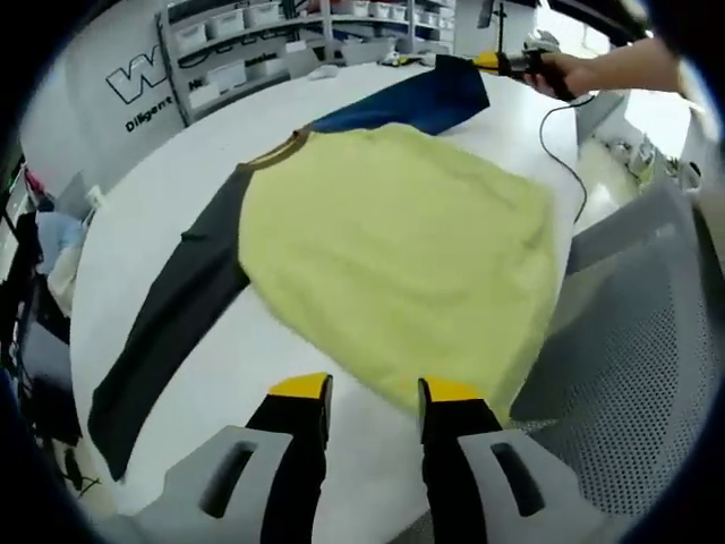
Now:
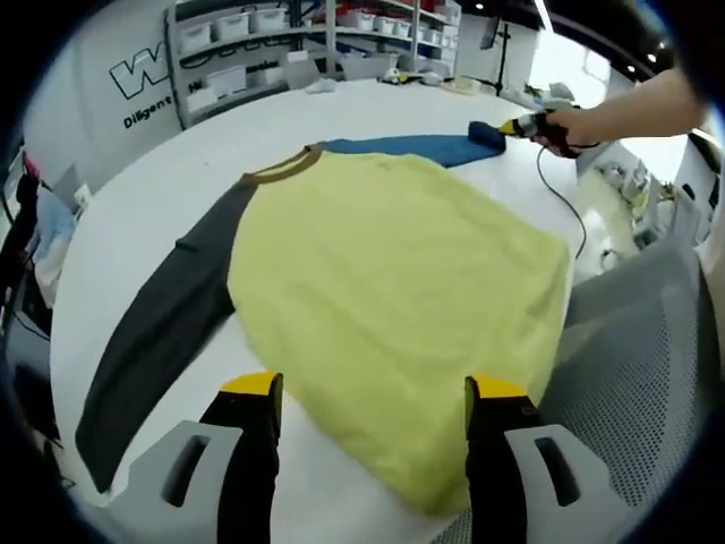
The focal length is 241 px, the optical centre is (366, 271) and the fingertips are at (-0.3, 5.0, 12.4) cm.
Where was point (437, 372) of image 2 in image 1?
[447, 303]
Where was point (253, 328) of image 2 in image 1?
[271, 294]
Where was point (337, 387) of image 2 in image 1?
[357, 330]
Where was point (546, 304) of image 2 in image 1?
[539, 237]
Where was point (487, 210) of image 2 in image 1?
[470, 163]
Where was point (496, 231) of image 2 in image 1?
[481, 180]
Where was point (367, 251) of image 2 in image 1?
[369, 210]
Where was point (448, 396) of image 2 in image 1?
[460, 324]
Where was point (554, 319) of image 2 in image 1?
[548, 247]
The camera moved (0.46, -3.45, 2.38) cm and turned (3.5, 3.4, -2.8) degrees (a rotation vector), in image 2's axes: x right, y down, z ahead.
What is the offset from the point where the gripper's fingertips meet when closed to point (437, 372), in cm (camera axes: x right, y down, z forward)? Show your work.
Same point in image 1: (447, 303)
Lens distortion: too large to triangulate
Depth by eye: about 15.5 cm
Right of the camera: about 5.0 cm
Down from the camera: about 7.1 cm
Offset = (right, down, depth) - fingertips = (5.0, 7.1, 15.5) - (-0.3, 5.0, 12.4) = (5.3, 2.1, 3.1) cm
Between the fingers? no
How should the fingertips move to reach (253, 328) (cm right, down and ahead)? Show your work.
Same point in image 1: (271, 294)
Lens distortion: too large to triangulate
Depth by eye: about 17.3 cm
Right of the camera: about -9.1 cm
Down from the camera: about 4.5 cm
Offset = (right, down, depth) - fingertips = (-9.1, 4.5, 17.3) - (-0.3, 5.0, 12.4) = (-8.8, -0.5, 4.9) cm
Between the fingers? no
